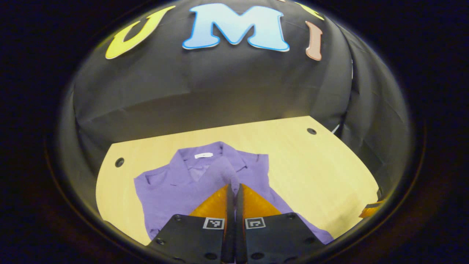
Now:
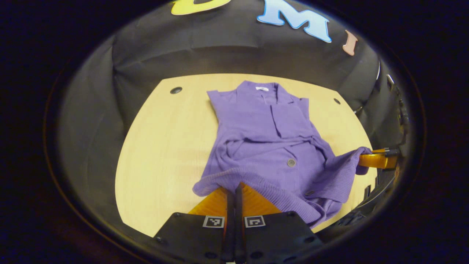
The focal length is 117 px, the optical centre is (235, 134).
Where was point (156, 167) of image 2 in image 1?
out of view
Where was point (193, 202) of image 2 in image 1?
out of view
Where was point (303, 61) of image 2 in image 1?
[258, 93]
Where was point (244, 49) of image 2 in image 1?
[175, 99]
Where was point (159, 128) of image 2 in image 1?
[110, 210]
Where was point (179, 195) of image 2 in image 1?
out of view
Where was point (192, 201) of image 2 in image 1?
out of view
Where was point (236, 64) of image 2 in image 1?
[173, 120]
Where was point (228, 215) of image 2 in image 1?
on the gripper
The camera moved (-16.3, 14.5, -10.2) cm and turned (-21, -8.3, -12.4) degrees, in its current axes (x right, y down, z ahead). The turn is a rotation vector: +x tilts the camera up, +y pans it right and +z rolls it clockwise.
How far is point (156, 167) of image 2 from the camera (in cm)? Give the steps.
Match in image 1: out of view, so can't triangulate
Depth ≈ 25.3 cm
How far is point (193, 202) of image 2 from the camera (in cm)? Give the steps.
Match in image 1: out of view, so can't triangulate
Depth ≈ 21.3 cm
